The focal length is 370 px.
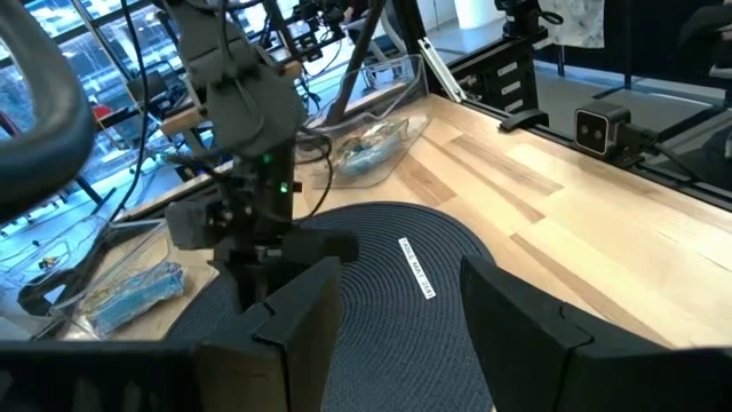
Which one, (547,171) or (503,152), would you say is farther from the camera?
(503,152)

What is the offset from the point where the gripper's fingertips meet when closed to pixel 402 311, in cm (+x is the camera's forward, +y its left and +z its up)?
(22.5, -2.0, -7.3)

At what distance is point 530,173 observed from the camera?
43.5 centimetres

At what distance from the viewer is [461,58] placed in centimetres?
80.1

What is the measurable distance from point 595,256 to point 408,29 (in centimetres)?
55.6

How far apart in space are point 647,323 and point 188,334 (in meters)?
0.434

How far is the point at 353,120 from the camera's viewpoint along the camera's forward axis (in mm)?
716

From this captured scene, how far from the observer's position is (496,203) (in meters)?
0.413

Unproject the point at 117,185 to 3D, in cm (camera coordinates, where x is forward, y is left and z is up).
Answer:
(422.3, 289.3, 27.8)

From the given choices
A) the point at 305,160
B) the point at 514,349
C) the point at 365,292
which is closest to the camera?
the point at 514,349

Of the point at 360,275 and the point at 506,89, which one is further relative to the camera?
the point at 506,89

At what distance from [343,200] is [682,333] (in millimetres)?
397

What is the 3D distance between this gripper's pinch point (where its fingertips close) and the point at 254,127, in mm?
197

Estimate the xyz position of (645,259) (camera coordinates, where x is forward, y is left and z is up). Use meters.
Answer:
(0.293, -0.222, -0.039)

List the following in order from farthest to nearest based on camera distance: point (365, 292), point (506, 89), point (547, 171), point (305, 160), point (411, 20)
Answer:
point (506, 89)
point (411, 20)
point (305, 160)
point (547, 171)
point (365, 292)

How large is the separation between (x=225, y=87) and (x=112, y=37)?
455.6 centimetres

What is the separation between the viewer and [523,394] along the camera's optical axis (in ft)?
0.234

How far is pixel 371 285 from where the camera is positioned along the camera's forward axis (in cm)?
37.7

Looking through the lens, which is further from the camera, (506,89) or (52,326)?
(506,89)

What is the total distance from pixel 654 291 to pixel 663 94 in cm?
242.1

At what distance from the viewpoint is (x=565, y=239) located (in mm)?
336

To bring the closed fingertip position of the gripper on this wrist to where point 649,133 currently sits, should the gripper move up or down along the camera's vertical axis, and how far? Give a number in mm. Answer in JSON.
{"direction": "up", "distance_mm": 95}

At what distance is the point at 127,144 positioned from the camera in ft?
13.086

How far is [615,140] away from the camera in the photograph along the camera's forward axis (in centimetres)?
38.2

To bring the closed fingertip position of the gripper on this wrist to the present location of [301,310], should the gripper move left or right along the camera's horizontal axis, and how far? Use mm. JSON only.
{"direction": "left", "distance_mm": 23}

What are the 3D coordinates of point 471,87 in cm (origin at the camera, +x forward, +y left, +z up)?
(79.2, -22.2, 26.3)

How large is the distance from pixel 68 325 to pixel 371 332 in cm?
48.2
